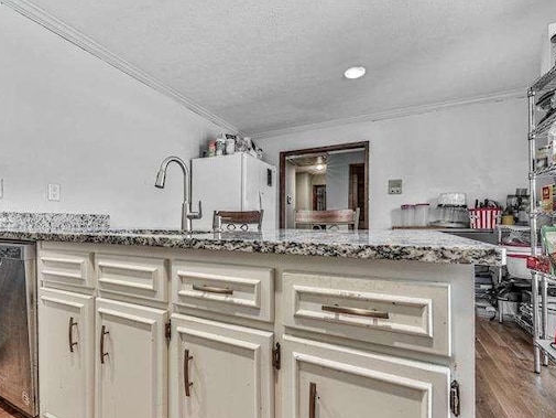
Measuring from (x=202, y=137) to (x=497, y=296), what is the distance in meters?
3.55

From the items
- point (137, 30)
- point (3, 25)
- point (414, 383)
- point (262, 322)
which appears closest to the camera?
point (414, 383)

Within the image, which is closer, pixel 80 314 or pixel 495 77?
pixel 80 314

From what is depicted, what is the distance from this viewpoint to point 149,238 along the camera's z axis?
0.96 meters

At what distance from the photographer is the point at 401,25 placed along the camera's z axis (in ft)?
8.11

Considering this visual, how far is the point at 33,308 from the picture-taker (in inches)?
48.5

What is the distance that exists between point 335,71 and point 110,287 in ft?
9.14

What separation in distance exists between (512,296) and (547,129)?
169cm

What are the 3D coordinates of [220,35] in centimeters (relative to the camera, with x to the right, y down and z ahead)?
(-44, -130, 252)

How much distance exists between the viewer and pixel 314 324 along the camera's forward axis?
78 cm

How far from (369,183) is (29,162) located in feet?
11.8

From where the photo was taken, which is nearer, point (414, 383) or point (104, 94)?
point (414, 383)

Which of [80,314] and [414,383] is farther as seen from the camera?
[80,314]

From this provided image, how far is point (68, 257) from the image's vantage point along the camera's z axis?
3.79ft

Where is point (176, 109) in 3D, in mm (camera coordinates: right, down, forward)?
(-1129, -1090, 3617)

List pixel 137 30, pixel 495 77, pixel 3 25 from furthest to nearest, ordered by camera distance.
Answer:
pixel 495 77
pixel 137 30
pixel 3 25

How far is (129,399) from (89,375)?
204 millimetres

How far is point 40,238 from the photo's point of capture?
1226 millimetres

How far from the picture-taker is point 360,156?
686cm

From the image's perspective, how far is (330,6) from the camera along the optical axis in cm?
224

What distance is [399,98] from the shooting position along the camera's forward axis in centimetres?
381

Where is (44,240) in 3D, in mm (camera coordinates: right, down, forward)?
(-919, 126, 1227)

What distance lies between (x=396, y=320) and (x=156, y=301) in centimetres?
68
